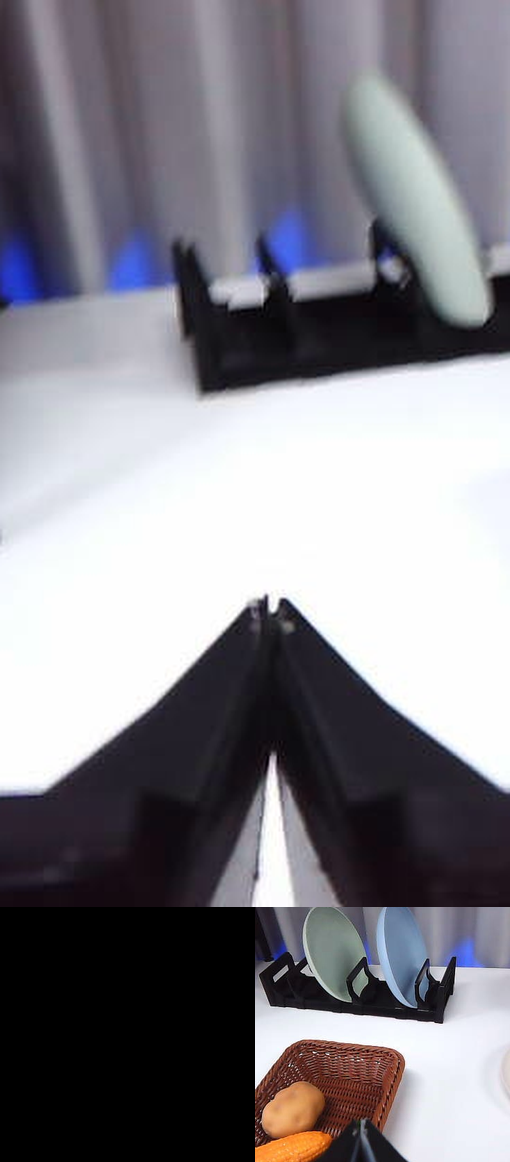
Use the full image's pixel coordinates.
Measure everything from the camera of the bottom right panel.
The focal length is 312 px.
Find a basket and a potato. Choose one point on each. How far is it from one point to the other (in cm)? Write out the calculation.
Basket: pixel (362, 1056), depth: about 46.9 cm
Potato: pixel (294, 1109), depth: about 39.1 cm
Offset across the image: about 11.0 cm
Depth offset = 46.9 - 39.1 = 7.8 cm
Total distance = sqrt(offset across the image^2 + depth offset^2) = sqrt(11.0^2 + 7.8^2) = 13.5 cm
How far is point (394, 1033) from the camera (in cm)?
59.1
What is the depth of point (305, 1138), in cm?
37.7
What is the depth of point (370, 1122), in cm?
12.4
